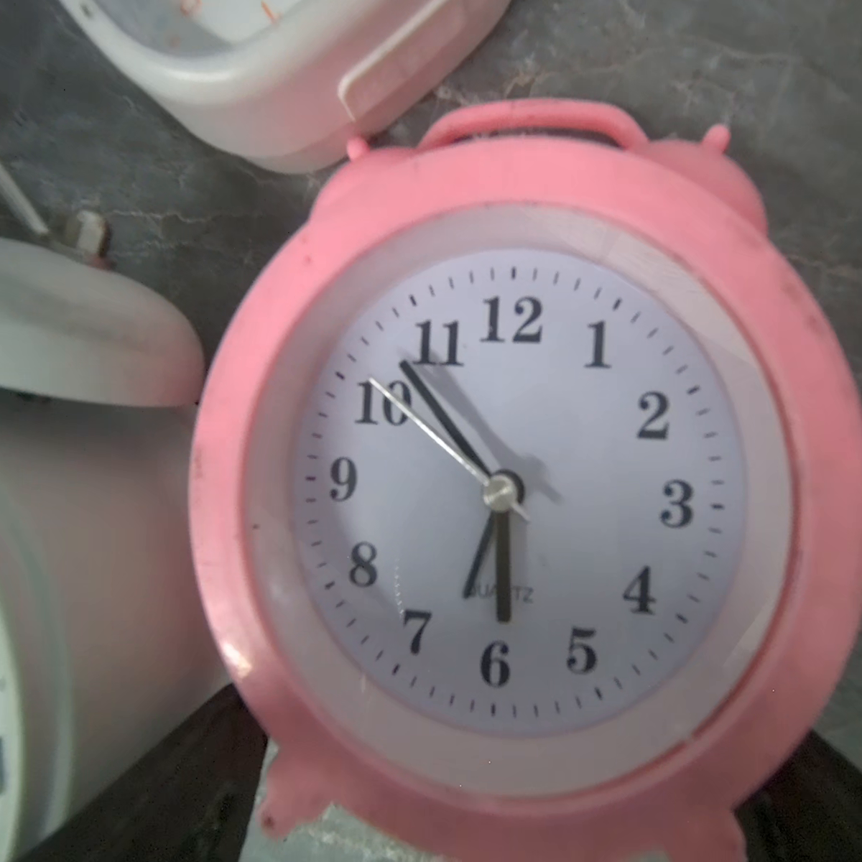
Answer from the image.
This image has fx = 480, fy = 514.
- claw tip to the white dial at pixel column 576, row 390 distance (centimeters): 6.0
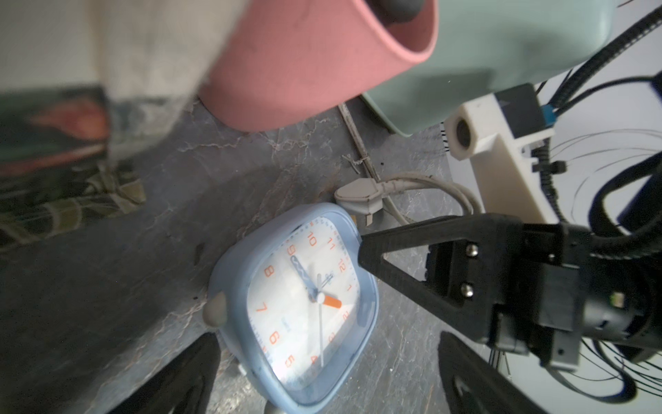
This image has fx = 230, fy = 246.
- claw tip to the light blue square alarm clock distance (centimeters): 3.4
